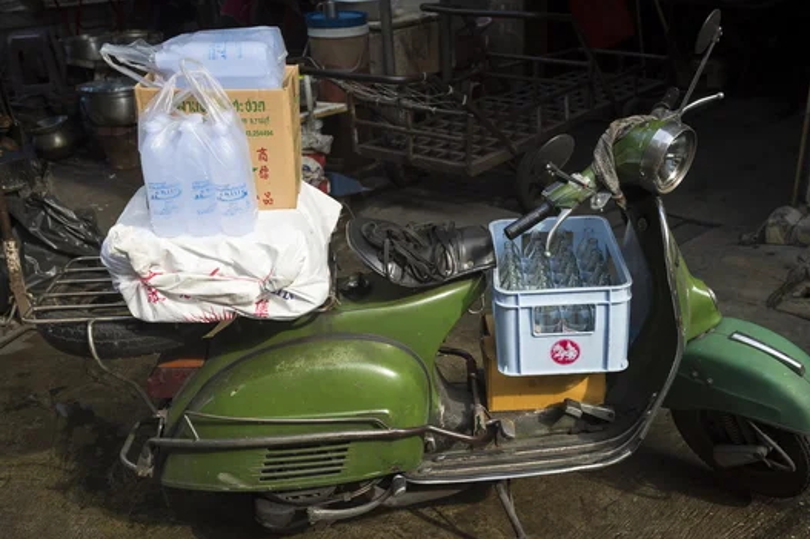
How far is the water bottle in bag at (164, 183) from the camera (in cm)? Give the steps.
Opposite edges: (156, 113), (172, 236)
Real size ~ 34.0 cm
Size in pixels = sqrt((172 - 156)**2 + (236 - 113)**2) = 124 px
Focal length ~ 810 px
Distance = focal length * real size / size in pixels = 810 * 34.0 / 124 = 222.1 cm
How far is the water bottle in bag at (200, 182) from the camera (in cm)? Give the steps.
Opposite edges: (187, 115), (203, 236)
Real size ~ 33.8 cm
Size in pixels = sqrt((203 - 187)**2 + (236 - 115)**2) = 122 px
Distance = focal length * real size / size in pixels = 810 * 33.8 / 122 = 224.4 cm
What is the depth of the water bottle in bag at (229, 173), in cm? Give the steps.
Opposite edges: (225, 112), (241, 235)
Real size ~ 34.7 cm
Size in pixels = sqrt((241 - 225)**2 + (235 - 112)**2) = 124 px
Distance = focal length * real size / size in pixels = 810 * 34.7 / 124 = 226.7 cm
